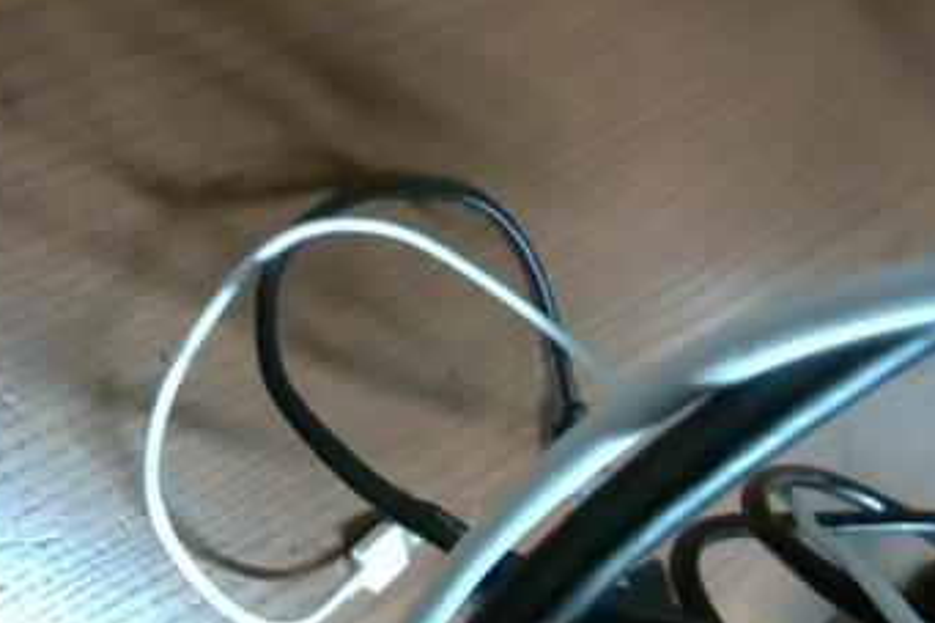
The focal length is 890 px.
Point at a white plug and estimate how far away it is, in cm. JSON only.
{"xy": [382, 555], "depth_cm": 25.6}
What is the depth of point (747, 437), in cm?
6.5
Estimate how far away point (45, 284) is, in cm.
18.9
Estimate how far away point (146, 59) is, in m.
0.192
